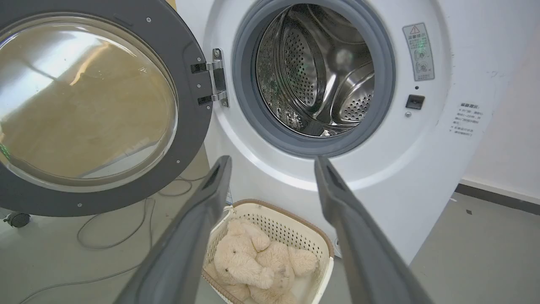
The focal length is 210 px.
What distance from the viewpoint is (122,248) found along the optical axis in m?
0.638

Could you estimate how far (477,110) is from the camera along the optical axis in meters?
0.267

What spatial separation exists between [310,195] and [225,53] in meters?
0.391

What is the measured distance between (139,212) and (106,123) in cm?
53.9

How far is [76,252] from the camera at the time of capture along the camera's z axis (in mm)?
619

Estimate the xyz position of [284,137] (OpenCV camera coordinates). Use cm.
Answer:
(3.6, -3.3, 51.8)

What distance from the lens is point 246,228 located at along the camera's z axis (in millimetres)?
543

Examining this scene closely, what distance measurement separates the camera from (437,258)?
57.8cm

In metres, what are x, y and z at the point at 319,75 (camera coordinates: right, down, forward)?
(0.180, -0.278, 0.750)

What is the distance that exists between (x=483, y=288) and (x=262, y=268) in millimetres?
590

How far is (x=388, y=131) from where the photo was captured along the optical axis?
0.361m

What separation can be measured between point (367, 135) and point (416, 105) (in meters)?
0.091

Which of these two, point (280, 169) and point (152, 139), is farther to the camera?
point (280, 169)

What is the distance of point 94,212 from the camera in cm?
42.2

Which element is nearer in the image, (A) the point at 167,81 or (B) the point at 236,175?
(A) the point at 167,81

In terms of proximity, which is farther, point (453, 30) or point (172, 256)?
point (453, 30)

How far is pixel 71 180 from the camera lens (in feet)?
1.183
